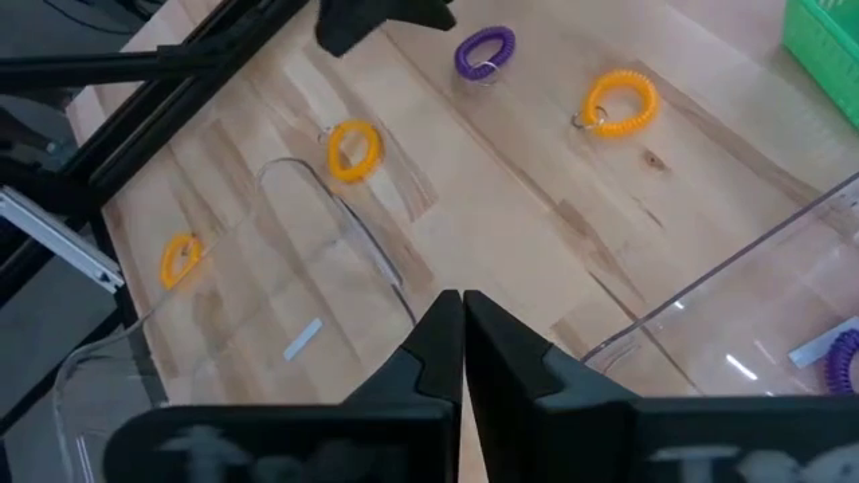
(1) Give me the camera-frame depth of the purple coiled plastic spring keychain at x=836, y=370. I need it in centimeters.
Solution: roughly 23.6 centimeters
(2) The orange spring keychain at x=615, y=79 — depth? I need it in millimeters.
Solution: roughly 321 millimeters
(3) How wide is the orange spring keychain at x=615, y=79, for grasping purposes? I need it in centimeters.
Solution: roughly 4.9 centimeters
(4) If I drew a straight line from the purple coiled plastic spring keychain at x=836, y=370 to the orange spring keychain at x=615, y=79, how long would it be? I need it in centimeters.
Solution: roughly 22.5 centimeters
